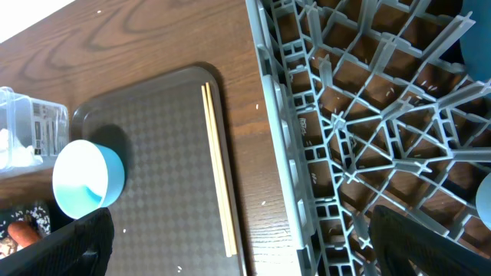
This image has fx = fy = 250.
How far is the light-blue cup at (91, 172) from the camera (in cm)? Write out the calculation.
Physical size ≈ 11.8 cm
Edges: (53, 189), (120, 161)
Apparent size = √((120 - 53)² + (189 - 161)²) = 73 px
Distance from the camera = focal length × physical size / apparent size = 250 × 11.8 / 73 = 40.4 cm
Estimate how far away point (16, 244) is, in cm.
47.4
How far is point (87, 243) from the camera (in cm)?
7.5
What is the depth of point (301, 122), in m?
0.31
